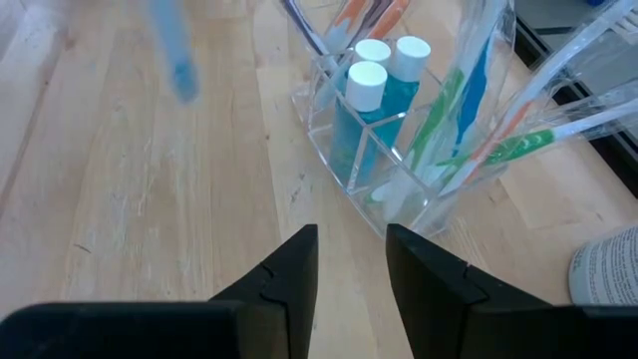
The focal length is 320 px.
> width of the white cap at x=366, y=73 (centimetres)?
Approximately 2.1 cm.
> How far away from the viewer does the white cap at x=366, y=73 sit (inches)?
Approximately 7.3 in.
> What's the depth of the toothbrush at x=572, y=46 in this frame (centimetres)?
Approximately 13.9 cm.
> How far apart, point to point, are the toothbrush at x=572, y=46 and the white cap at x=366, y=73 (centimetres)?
Approximately 9.5 cm.
